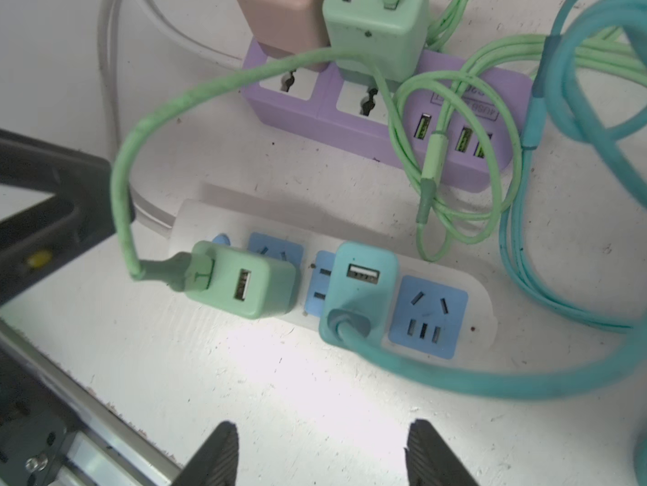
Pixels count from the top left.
Which one is farther, camera-wise: the spot at pixel [586, 157] or the spot at pixel [174, 340]? The spot at pixel [174, 340].
Let me know the depth of the spot at pixel [343, 450]. In cm, please. A rough figure will do. Spell it out. Eighteen centimetres.
Which object, the spot at pixel [523, 393] or the spot at pixel [102, 82], has more distance to the camera? The spot at pixel [102, 82].
